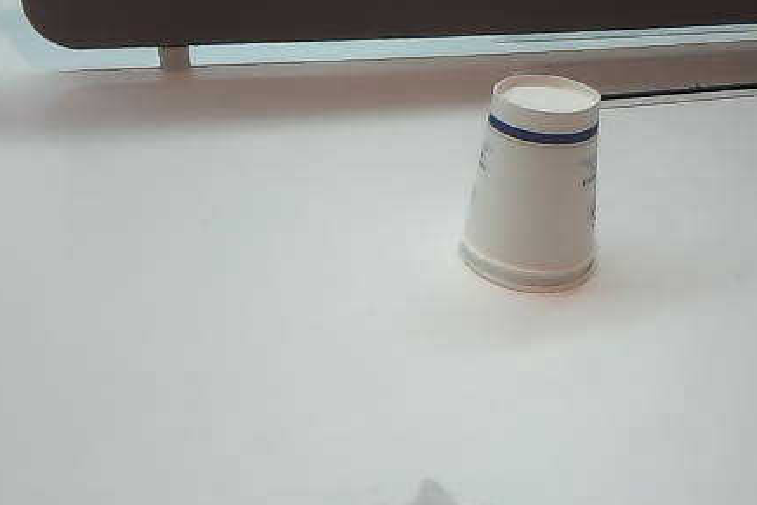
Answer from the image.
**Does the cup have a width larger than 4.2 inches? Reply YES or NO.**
NO.

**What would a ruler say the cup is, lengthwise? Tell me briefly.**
4.4 inches end to end.

